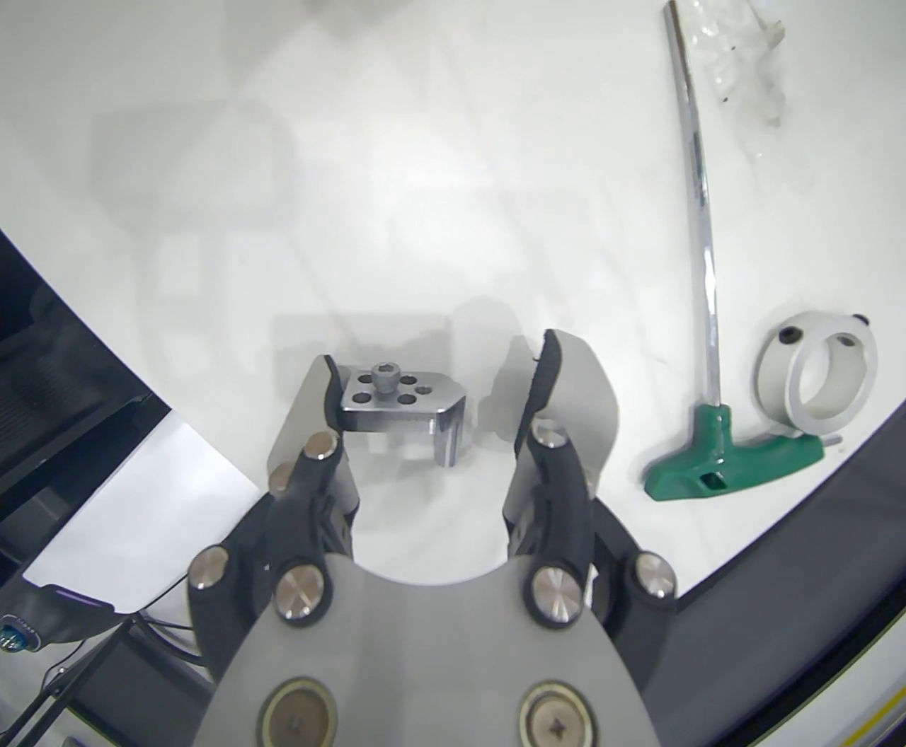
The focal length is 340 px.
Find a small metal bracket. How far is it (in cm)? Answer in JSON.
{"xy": [400, 409], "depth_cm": 9.8}
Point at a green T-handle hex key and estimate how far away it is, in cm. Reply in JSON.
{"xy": [708, 340], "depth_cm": 13.1}
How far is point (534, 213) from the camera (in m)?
0.119
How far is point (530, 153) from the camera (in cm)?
11.5
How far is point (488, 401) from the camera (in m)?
0.133
